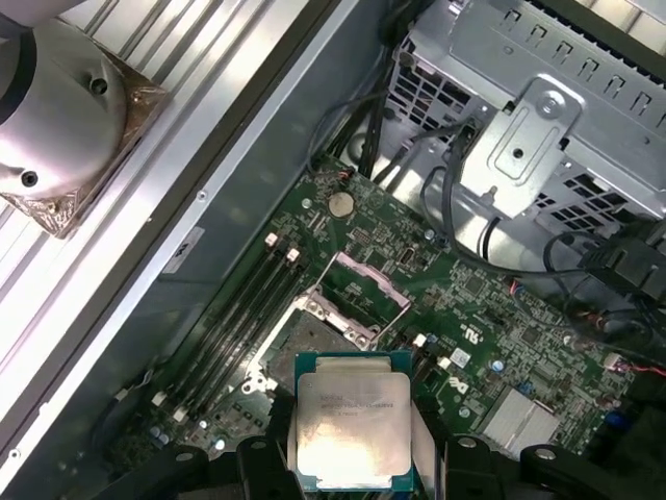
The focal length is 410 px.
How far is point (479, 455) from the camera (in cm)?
10.4
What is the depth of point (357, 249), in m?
0.33
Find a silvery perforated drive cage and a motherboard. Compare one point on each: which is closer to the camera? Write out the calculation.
Silvery perforated drive cage: at (567, 155), depth ≈ 25.2 cm
Motherboard: at (348, 271), depth ≈ 32.7 cm
Compare the depths: 25.2 < 32.7
Closer to the camera: silvery perforated drive cage
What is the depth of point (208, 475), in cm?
10.6
